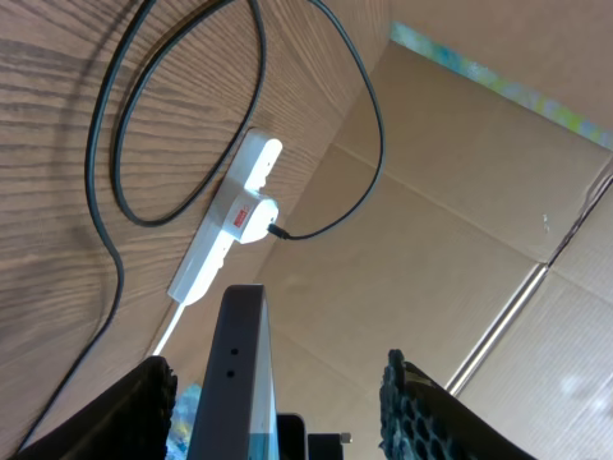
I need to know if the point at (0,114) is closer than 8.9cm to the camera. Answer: No
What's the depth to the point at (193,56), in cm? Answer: 26.6
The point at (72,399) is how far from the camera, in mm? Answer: 378
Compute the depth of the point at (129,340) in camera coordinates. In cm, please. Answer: 42.5
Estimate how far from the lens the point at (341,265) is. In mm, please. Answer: 803
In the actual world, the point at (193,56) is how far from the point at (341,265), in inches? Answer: 23.0
